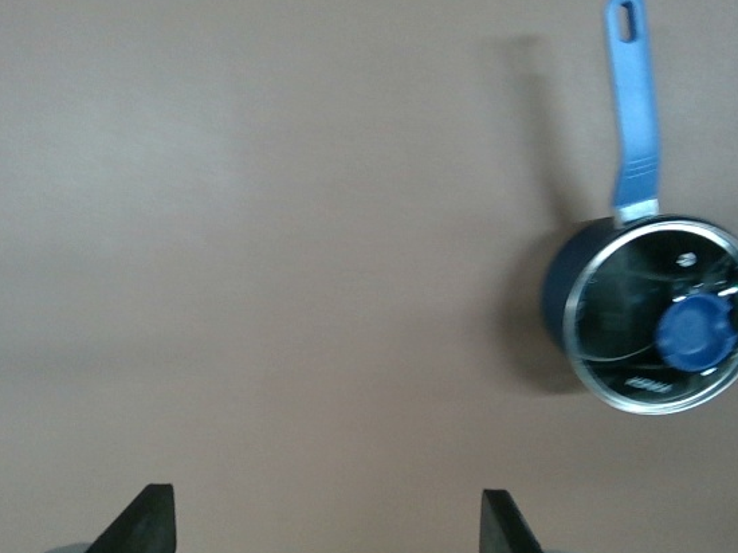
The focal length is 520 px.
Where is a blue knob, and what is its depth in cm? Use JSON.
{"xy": [695, 334], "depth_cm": 41.0}
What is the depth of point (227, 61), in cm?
47.3
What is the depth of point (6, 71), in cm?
47.4
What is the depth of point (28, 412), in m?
0.561
